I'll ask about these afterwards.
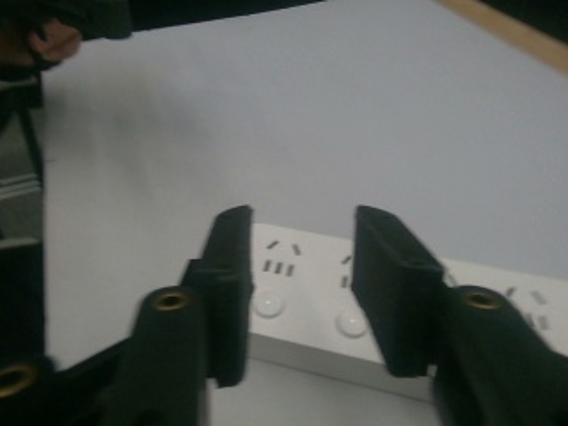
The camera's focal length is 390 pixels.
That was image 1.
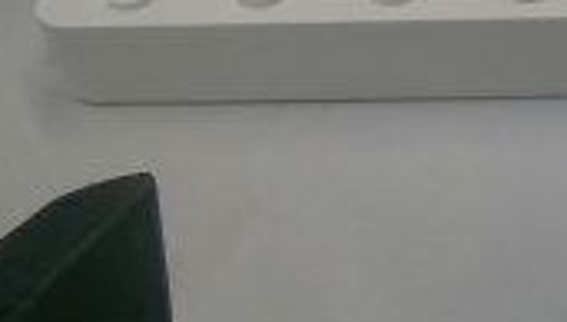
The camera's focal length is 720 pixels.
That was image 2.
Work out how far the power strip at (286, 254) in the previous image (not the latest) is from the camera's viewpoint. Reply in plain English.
Looking through the camera, the power strip at (286, 254) in the previous image (not the latest) is about 21.6 cm away.
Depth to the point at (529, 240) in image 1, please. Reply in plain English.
The range from the camera to the point at (529, 240) in image 1 is 26.8 cm.
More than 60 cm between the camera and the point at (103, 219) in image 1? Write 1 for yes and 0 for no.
0
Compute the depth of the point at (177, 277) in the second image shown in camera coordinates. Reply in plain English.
The point at (177, 277) in the second image shown has a depth from the camera of 19.9 cm.
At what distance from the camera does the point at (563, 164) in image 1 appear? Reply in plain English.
The estimated depth of the point at (563, 164) in image 1 from the camera is 32.1 cm.
